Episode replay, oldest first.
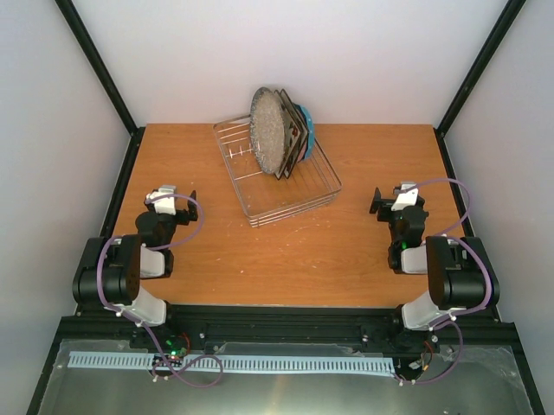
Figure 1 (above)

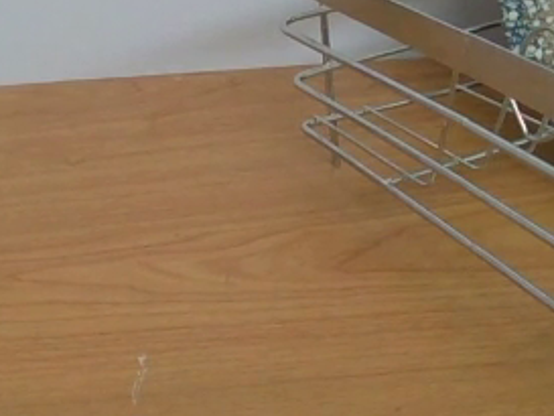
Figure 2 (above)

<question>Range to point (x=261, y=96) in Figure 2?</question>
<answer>0.472 metres</answer>
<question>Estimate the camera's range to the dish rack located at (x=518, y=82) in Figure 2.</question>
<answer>0.242 metres</answer>
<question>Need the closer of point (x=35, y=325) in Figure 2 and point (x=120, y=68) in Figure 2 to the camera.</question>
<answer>Point (x=35, y=325) in Figure 2</answer>
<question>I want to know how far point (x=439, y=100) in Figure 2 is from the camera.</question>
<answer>0.473 metres</answer>
